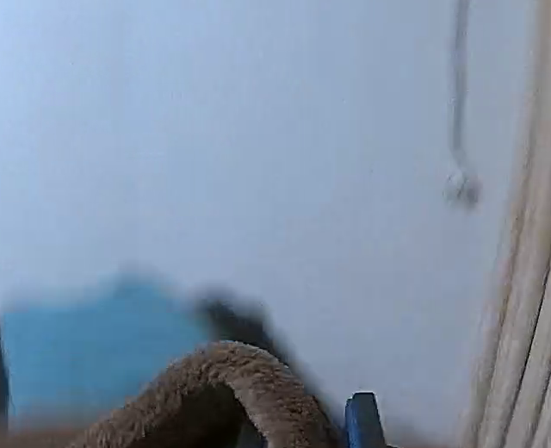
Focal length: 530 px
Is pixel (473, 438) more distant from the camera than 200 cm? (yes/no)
No.
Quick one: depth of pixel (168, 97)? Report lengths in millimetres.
962
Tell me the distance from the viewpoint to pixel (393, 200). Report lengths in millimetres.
1061
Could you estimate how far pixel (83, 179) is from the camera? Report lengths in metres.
0.983
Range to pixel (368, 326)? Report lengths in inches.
44.5
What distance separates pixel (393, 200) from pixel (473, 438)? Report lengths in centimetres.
62.9
